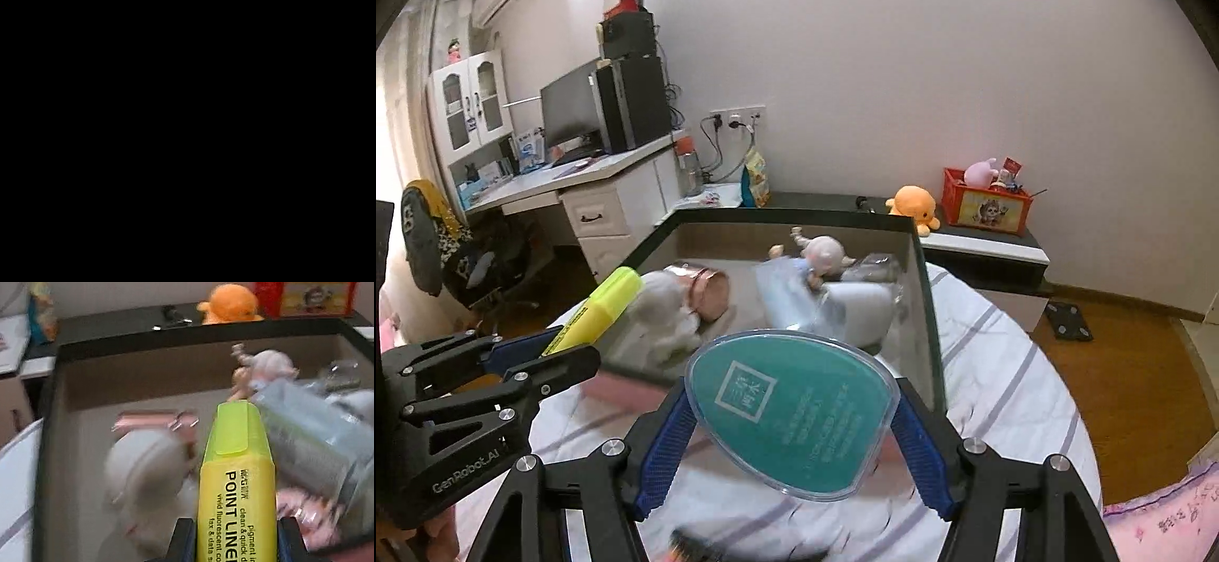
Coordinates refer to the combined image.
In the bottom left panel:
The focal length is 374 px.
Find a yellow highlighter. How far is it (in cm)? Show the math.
Position in the image: (237, 550)
Edges: (197, 543), (277, 543)
Span in pixels = 277 - 197 = 80 px
Physical span ≈ 2.4 cm
Depth = focal length * physical span / span in pixels = 374 * 2.4 / 80 = 11.2 cm
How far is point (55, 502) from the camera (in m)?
0.200
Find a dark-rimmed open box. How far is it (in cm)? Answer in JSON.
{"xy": [48, 423], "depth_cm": 22.9}
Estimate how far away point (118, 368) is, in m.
0.315
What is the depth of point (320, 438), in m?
0.214
